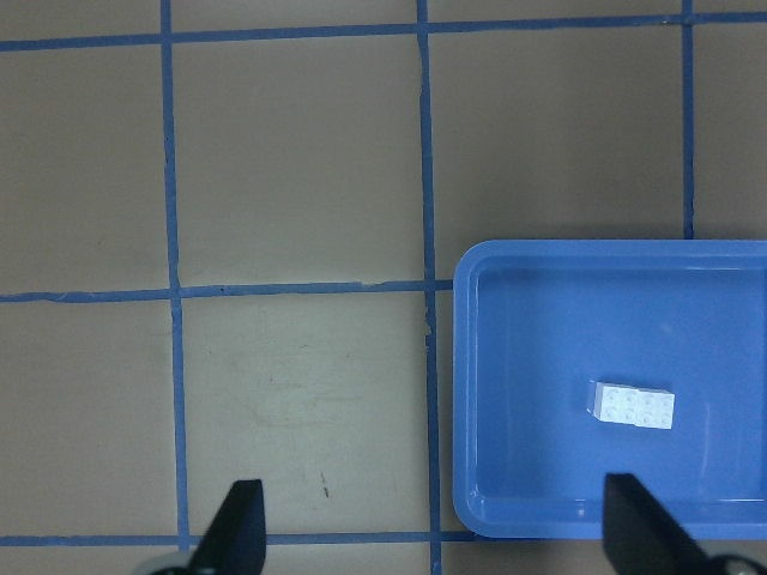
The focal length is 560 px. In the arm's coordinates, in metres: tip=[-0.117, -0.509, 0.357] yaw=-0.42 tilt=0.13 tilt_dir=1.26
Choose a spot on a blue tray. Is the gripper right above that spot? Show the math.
Blue tray: at (557, 316)
Going straight down, the gripper lands at: (409, 358)
Error right in the picture ≈ 0.140 m
Error up in the picture ≈ 0.037 m
Picture right, in the arm's axes = (cos(yaw), sin(yaw)) = (cos(-0.42), sin(-0.42)) = (0.913, -0.408)
Picture up, in the arm's axes = (-sin(yaw), cos(yaw)) = (0.408, 0.913)
Move = error right × picture right + error up × picture up = 0.140 × (0.913, -0.408) + 0.037 × (0.408, 0.913) = (0.143, -0.023) m
Goal = tip + move = (-0.117, -0.509) + (0.143, -0.023) = (0.026, -0.532) m
Distance to move = √(0.143² + (-0.023)²) = 0.145 m
Lined up (within 0.02 m)? 0.145 ≥ 0.02, so no
